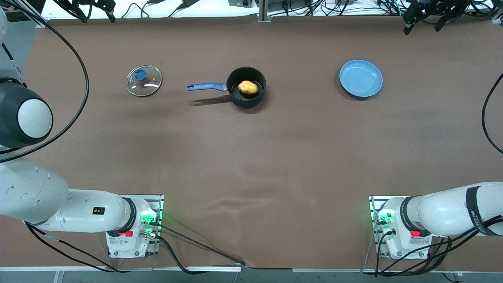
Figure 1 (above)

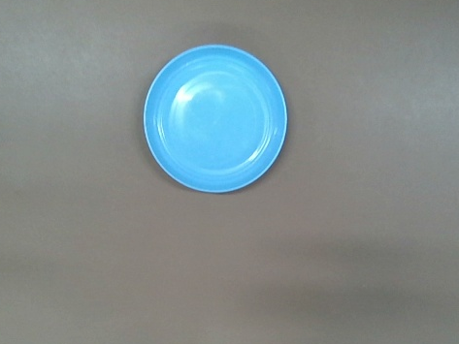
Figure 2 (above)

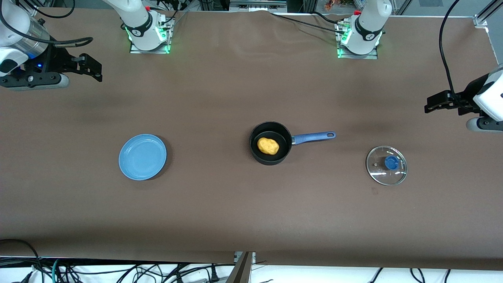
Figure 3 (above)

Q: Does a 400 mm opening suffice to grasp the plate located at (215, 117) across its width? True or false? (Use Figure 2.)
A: True.
